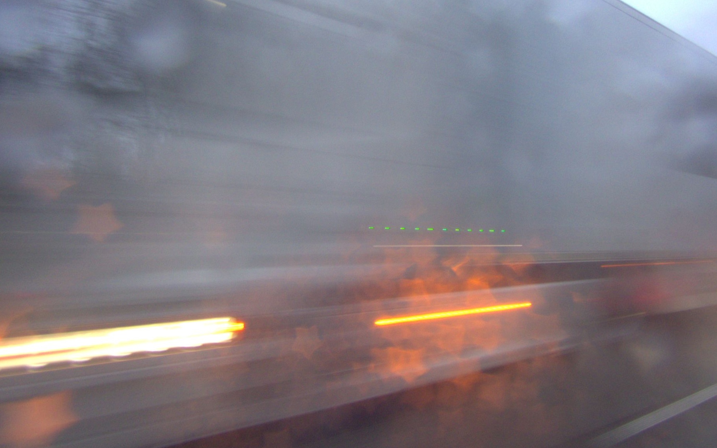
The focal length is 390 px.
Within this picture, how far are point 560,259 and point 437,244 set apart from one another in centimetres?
165

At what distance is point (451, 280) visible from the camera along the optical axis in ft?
10.7

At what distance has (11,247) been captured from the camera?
8.00 m

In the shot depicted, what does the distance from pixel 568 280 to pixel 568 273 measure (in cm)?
12

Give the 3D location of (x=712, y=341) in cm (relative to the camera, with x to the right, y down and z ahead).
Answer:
(499, 159, 529)

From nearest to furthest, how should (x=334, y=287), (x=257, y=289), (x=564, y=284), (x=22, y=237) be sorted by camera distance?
1. (x=257, y=289)
2. (x=334, y=287)
3. (x=564, y=284)
4. (x=22, y=237)

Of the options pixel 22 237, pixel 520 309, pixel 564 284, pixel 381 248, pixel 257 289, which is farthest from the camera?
pixel 22 237

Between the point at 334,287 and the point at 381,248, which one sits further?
the point at 381,248

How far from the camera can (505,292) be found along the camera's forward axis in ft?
12.5

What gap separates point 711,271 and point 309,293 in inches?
269

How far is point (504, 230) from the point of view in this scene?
3616 mm

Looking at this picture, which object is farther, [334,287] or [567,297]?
[567,297]

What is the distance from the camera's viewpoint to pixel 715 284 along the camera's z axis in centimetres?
605

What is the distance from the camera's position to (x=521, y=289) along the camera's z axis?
3.76 meters

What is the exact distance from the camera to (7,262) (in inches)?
301

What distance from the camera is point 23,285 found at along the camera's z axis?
23.7ft

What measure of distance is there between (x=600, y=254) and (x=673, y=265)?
187cm

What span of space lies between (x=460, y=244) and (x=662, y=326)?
12.7 ft

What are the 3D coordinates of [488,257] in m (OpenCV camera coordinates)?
(1.20, 0.30, 3.52)

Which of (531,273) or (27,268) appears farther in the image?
(27,268)

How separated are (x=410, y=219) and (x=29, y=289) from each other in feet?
25.2

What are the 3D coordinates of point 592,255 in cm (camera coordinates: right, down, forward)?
(261, 33, 424)

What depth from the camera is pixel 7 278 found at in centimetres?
730
